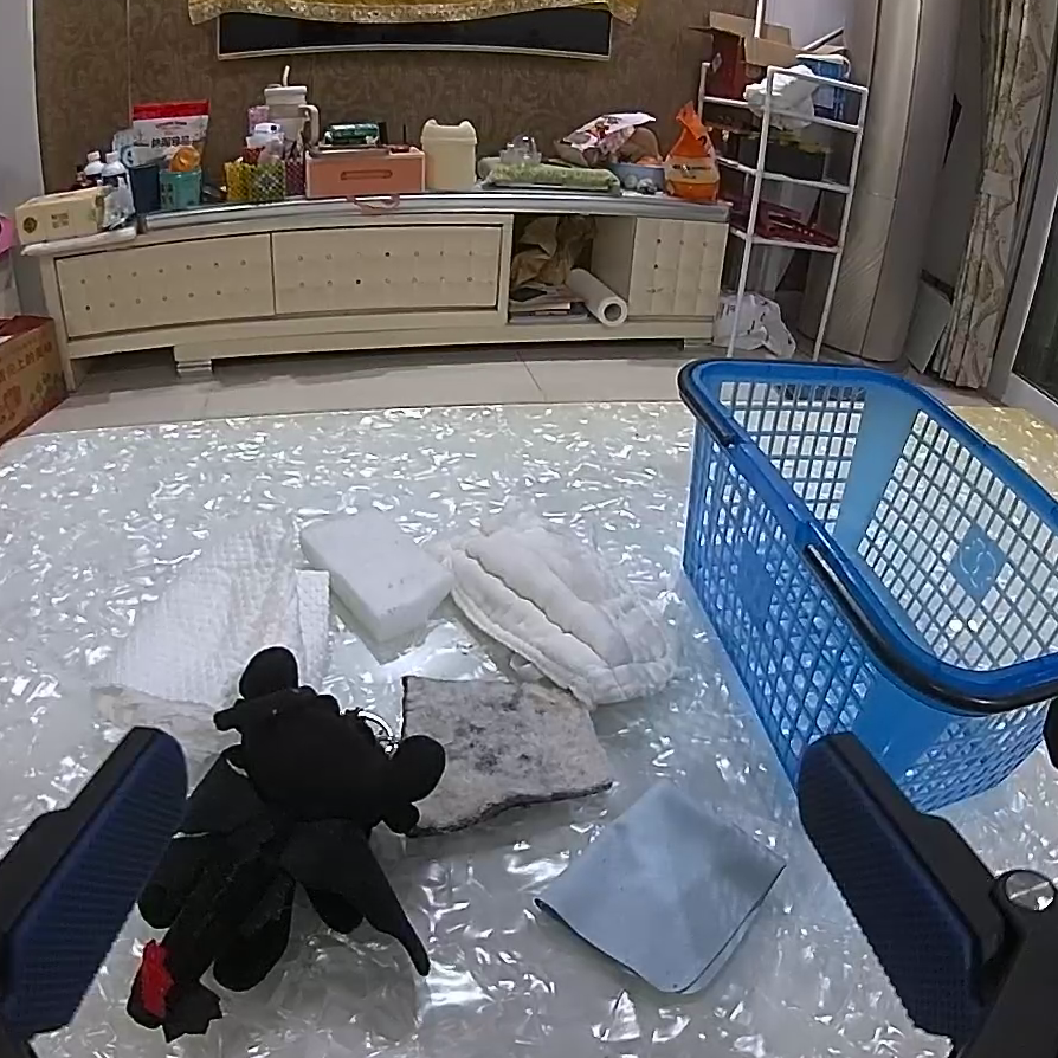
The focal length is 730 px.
the white sponge block at (x=376, y=574) is the destination; in depth from the camera, the light blue cloth at (x=666, y=882) goes farther
The photo shows the TV cabinet at (x=359, y=284), relative to the light blue cloth at (x=666, y=882), on the left.
With the white textured towel at (x=217, y=627) as the reference, the white folded quilted cloth at (x=560, y=610) lies to the right in the picture.
Looking at the image, the white textured towel at (x=217, y=627) is positioned relative to the black plush toy at (x=288, y=829) in this vertical direction: up.
